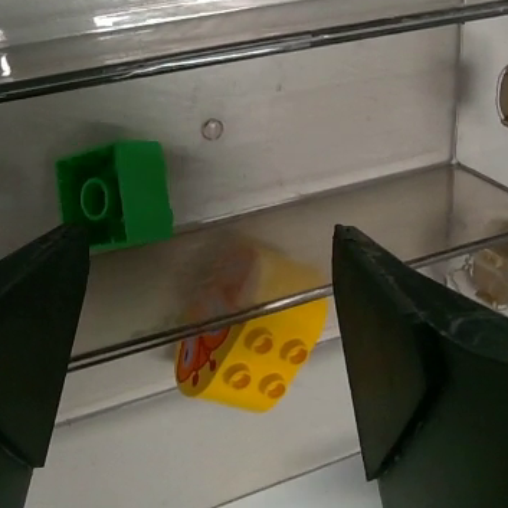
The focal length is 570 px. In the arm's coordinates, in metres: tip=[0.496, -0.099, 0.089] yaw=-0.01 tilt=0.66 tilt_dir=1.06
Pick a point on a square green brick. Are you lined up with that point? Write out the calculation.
Square green brick: at (112, 186)
Where the gripper would land if lowered vertically: (177, 198)
Gap right in the image ≈ -0.019 m
Gap up in the image ≈ 0.005 m
Image right, in the arm's axes = (cos(yaw), sin(yaw)) = (cos(-0.01), sin(-0.01)) = (1.000, -0.010)
Image up, in the arm's axes = (-sin(yaw), cos(yaw)) = (0.010, 1.000)
Move = gap right · image right + gap up · image up = -0.019 · (1.000, -0.010) + 0.005 · (0.010, 1.000) = (-0.019, 0.005) m
New position = tip + move = (0.496, -0.099) + (-0.019, 0.005) = (0.477, -0.094) m
Distance to move = √((-0.019)² + 0.005²) = 0.01965 m
Lined up (within 0.02 m)? 0.01965 < 0.02, so yes
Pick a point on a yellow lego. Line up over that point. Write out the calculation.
Yellow lego: at (243, 366)
Where the gripper would land if lowered vertically: (177, 198)
Gap right in the image ≈ 0.023 m
Gap up in the image ≈ -0.068 m
Image right, in the arm's axes = (cos(yaw), sin(yaw)) = (cos(-0.01), sin(-0.01)) = (1.000, -0.010)
Image up, in the arm's axes = (-sin(yaw), cos(yaw)) = (0.010, 1.000)
Move = gap right · image right + gap up · image up = 0.023 · (1.000, -0.010) + (-0.068) · (0.010, 1.000) = (0.022, -0.068) m
New position = tip + move = (0.496, -0.099) + (0.022, -0.068) = (0.518, -0.167) m
Distance to move = √(0.022² + (-0.068)²) = 0.071 m
Already lined up (within 0.02 m)? 0.071 ≥ 0.02, so no
